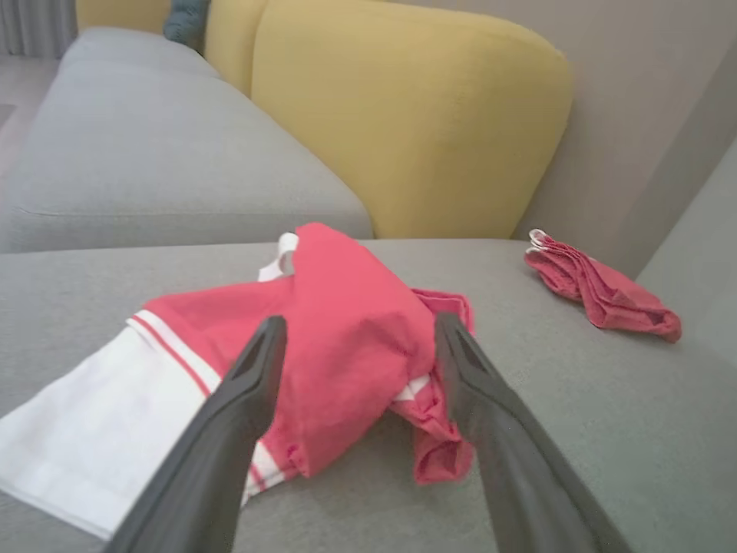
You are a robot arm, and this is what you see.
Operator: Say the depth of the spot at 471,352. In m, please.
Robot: 0.090 metres
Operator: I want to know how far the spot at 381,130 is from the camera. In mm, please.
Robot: 738 millimetres
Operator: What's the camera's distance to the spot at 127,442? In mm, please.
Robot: 193 millimetres
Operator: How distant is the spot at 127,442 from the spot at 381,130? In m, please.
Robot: 0.679 metres
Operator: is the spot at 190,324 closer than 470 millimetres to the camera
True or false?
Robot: true
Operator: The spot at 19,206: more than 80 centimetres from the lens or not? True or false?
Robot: false
